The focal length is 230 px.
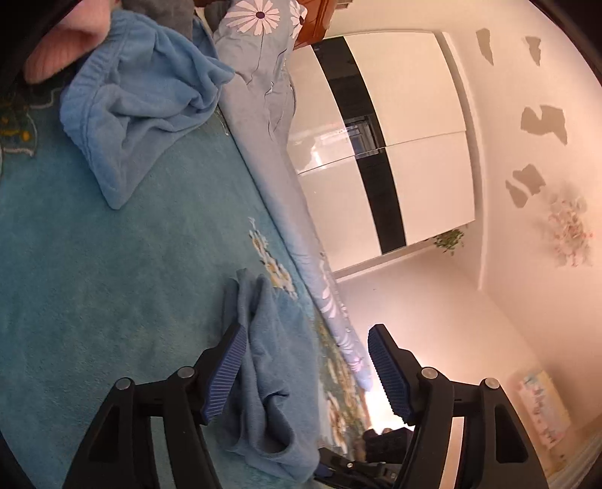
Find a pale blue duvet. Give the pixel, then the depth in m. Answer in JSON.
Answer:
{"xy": [263, 94], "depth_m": 0.627}

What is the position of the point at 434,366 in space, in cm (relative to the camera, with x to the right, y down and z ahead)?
(145.7, 114.0, 213.8)

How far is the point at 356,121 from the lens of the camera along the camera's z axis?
1.594 metres

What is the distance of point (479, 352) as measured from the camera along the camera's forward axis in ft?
6.482

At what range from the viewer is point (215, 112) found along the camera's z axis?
41.4cm

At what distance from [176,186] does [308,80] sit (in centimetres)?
179.9

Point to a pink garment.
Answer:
(64, 44)

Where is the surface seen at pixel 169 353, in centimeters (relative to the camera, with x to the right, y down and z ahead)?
(-9.4, 6.1, 13.2)

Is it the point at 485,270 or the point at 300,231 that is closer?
the point at 300,231

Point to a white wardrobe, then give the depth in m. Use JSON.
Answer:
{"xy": [406, 142], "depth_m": 1.693}

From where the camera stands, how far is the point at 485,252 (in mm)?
2346

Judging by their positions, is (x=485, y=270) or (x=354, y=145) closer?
(x=354, y=145)

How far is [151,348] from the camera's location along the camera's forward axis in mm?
118

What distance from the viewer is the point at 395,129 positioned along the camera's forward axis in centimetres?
162.6

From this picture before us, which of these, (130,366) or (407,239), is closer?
(130,366)

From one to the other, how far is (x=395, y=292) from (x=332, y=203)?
204.2 centimetres

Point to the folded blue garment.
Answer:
(271, 376)

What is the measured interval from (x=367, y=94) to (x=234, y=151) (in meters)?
1.640

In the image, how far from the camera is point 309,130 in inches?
63.56

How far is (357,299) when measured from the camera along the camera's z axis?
3567mm

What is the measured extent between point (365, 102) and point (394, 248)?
57.01 inches
